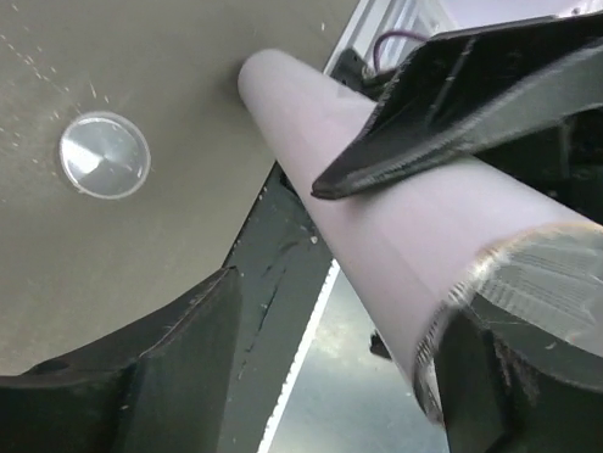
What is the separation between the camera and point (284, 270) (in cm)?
48.0

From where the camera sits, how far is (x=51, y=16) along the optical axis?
0.353 meters

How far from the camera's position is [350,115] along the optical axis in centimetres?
22.2

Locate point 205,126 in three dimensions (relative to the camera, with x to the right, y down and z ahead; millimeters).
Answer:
(-86, -91, 434)

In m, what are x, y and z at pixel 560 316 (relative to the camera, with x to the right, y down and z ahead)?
(0.077, 0.027, 0.138)

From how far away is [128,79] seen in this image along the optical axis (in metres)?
0.389

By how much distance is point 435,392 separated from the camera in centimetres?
12.2

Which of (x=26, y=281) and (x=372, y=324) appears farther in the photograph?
(x=372, y=324)

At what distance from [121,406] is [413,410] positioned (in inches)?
23.78

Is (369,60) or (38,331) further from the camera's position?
(369,60)

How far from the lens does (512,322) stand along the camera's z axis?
95 millimetres

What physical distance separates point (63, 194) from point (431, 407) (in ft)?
1.043

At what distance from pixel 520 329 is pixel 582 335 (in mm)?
58

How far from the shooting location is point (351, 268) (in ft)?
0.492

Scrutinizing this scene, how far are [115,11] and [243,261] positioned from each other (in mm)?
235

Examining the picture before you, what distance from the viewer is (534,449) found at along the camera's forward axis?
0.066 meters

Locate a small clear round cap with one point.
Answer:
(105,154)

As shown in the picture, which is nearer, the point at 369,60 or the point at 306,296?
the point at 306,296
